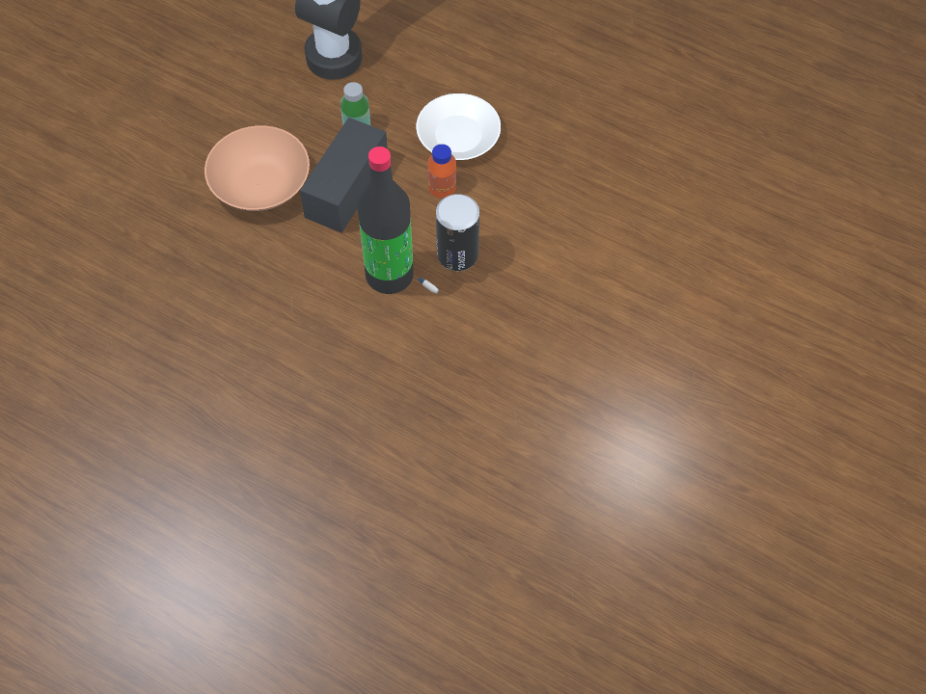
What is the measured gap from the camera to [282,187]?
6.863 ft

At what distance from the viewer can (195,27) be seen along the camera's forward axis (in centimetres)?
226.6

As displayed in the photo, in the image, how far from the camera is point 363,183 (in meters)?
2.055

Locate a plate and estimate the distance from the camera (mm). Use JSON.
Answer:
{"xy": [459, 125], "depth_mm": 2156}

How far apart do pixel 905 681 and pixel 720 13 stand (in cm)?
120.1

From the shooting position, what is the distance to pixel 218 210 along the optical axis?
2.074 metres

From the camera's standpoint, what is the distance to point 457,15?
7.487ft

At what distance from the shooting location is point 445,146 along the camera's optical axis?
2023 mm

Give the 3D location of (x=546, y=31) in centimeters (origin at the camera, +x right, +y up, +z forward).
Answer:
(14.7, 55.8, 226.5)

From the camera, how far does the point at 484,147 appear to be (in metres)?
2.117

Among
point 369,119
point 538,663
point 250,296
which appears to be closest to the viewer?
point 538,663

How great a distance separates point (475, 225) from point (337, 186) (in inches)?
9.41

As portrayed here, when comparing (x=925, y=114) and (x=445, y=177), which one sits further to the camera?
(x=925, y=114)

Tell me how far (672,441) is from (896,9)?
3.195 feet

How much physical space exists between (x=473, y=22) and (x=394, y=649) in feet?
3.712

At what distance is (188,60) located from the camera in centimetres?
222.9

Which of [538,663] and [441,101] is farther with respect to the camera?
[441,101]

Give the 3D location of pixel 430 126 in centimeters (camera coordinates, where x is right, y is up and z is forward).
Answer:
(-5.4, 36.9, 214.8)
